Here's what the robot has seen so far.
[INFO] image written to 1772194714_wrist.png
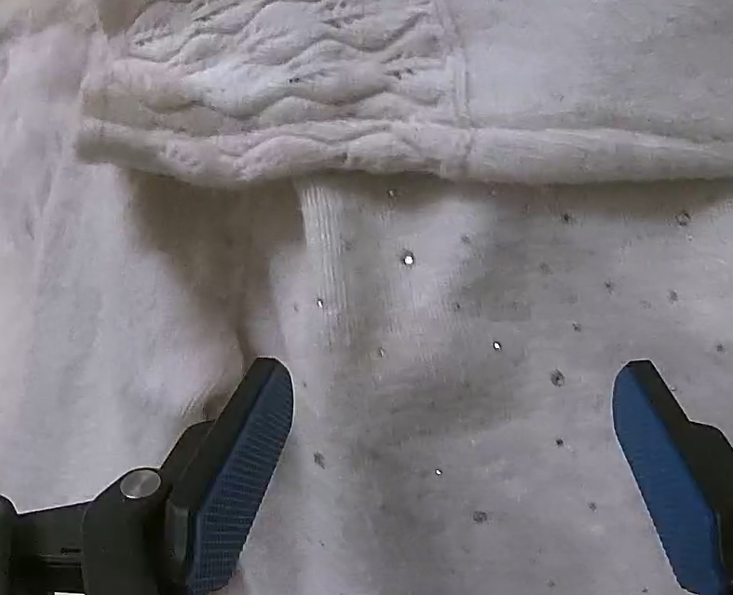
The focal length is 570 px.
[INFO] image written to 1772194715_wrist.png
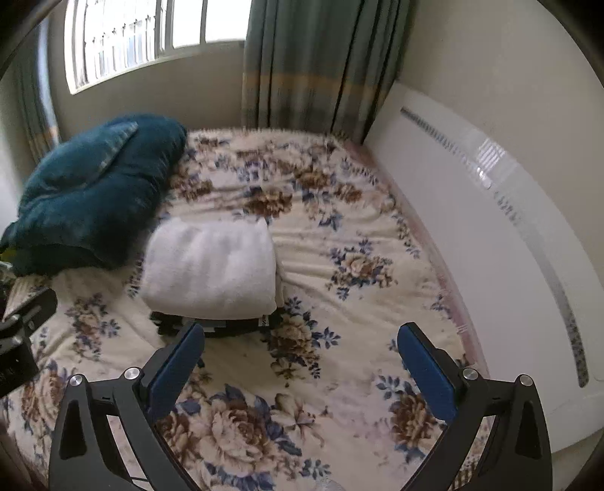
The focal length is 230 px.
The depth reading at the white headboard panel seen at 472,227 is 59.4 cm.
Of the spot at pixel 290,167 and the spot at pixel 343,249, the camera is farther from the spot at pixel 290,167.
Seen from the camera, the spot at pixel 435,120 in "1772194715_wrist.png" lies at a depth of 67.8 cm.
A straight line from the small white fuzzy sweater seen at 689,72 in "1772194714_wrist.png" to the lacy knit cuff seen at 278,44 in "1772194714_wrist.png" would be 12.0 cm long.
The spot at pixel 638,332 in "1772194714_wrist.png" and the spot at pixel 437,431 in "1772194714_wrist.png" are 6.6 cm apart.
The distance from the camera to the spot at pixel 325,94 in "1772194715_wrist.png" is 106.3 cm.
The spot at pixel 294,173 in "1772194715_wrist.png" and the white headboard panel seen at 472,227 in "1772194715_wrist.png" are 66.2 cm apart.
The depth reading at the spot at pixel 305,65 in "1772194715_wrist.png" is 91.0 cm.
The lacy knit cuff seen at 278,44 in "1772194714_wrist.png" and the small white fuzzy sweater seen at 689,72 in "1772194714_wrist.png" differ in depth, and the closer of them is the small white fuzzy sweater.
